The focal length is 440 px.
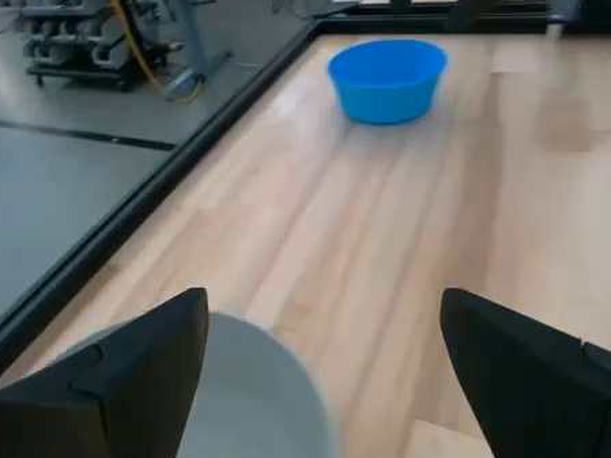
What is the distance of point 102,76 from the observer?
2867 mm

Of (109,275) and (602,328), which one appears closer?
(602,328)

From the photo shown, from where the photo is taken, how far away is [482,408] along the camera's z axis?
0.09m

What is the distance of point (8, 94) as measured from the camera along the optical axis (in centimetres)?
325.7

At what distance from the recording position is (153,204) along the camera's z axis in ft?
1.31

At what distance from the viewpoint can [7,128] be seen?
2790 millimetres

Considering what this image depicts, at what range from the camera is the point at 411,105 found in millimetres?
457

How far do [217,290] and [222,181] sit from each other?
14.6 cm

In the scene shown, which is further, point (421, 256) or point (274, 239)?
point (274, 239)

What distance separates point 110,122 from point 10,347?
2.67 m

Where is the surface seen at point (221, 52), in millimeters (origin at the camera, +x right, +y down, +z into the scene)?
(-621, -1295, 3215)

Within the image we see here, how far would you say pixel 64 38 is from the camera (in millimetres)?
2734

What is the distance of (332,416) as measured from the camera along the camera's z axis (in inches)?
9.32

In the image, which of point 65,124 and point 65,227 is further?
point 65,124

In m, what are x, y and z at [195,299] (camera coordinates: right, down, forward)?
(-0.025, 0.016, 0.097)

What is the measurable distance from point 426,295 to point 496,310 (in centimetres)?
21.0

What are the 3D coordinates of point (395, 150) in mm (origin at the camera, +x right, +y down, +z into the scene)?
(88, -78, 440)

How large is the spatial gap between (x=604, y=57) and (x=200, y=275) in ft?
1.79

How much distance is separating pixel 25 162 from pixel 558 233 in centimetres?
275.0

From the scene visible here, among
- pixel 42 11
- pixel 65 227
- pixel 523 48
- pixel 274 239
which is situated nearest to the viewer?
pixel 274 239

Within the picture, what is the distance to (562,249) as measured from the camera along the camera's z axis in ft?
1.03

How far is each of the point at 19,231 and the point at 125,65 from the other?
4.791 ft

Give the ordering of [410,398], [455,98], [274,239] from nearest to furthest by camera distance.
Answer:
[410,398]
[274,239]
[455,98]
